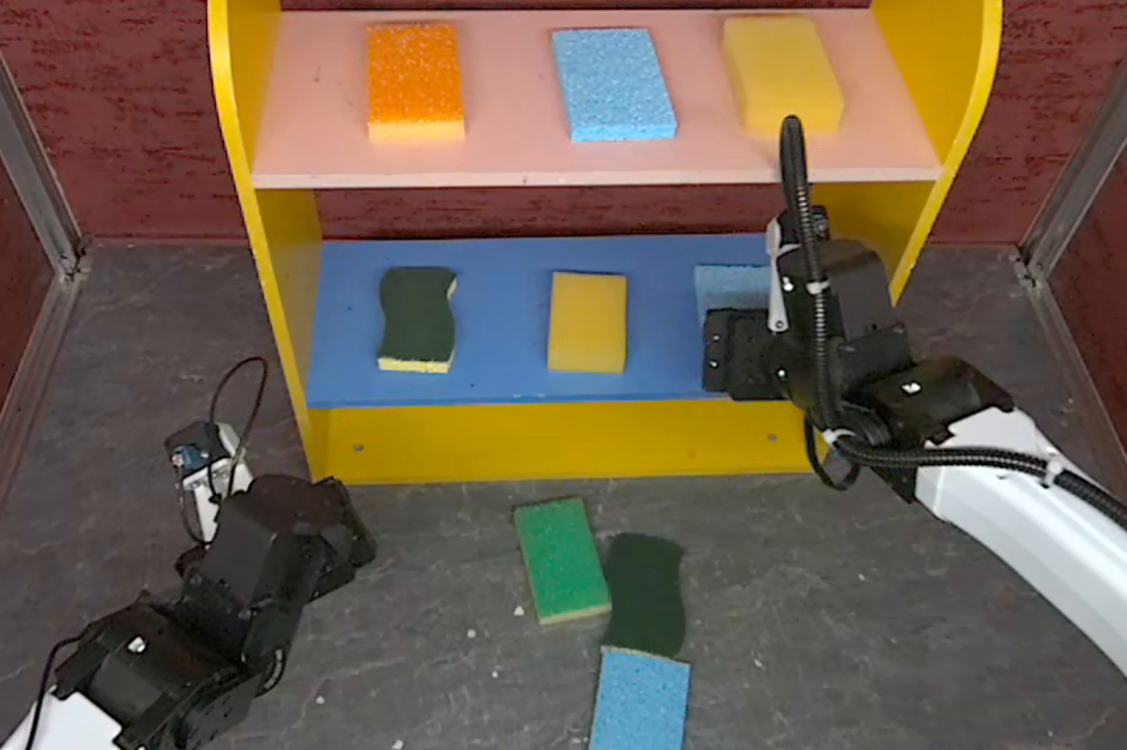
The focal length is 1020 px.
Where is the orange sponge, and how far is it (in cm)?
(416, 86), 74.6 cm
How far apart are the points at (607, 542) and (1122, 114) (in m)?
0.719
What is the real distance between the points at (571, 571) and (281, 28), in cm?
54.2
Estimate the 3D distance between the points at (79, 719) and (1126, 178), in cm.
113.3
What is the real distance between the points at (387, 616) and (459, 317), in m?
0.288
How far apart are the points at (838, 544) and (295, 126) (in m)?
0.642
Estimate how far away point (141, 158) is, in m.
1.185
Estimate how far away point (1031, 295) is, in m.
1.244
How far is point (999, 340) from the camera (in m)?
1.165
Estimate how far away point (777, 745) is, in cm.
87.0
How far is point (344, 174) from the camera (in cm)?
71.3
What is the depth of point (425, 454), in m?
1.035
